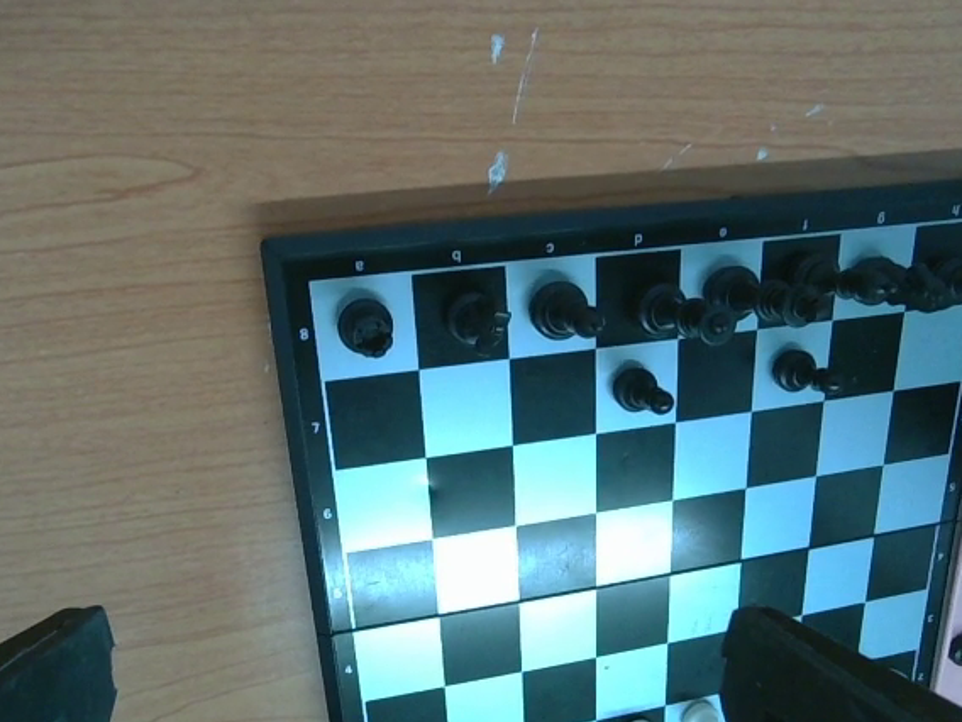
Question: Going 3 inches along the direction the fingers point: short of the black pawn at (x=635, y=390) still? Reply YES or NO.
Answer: YES

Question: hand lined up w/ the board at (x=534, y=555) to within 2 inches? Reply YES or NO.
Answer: NO

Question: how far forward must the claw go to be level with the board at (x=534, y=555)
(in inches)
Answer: 5.2 inches

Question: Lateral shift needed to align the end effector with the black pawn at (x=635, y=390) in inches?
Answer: 3.0 inches right

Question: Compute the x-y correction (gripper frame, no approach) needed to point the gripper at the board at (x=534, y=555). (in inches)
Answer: 1.7 inches right / 3.3 inches down

